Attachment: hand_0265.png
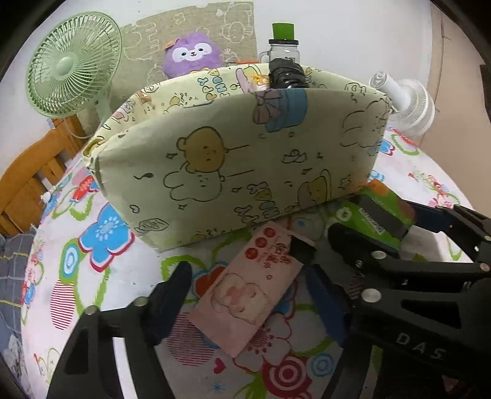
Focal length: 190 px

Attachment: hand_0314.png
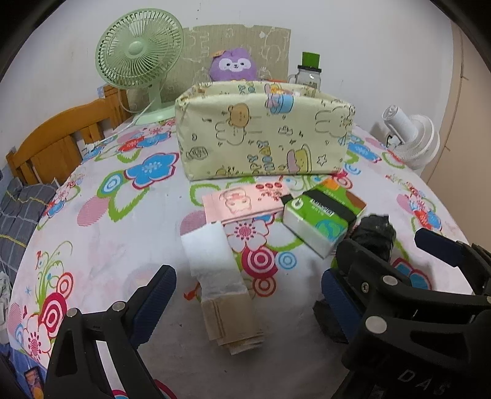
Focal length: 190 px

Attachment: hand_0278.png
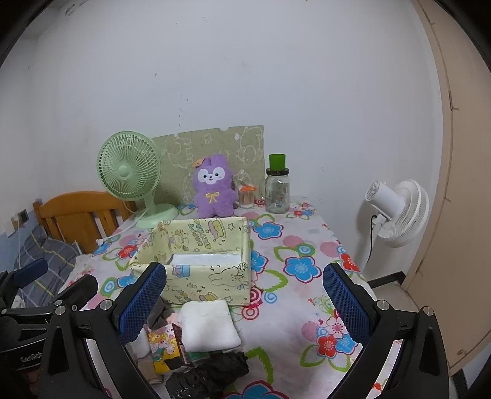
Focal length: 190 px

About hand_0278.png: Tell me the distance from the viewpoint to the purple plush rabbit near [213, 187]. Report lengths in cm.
59.8 centimeters
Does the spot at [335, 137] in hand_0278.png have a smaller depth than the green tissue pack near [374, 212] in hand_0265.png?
No
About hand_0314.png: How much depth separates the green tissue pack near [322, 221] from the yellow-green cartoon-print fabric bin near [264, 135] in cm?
3.7 centimeters
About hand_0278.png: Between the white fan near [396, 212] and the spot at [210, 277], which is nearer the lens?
The spot at [210, 277]
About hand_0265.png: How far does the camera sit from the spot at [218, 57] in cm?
32.1 centimeters
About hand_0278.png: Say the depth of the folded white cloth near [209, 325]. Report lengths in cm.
21.8 centimeters
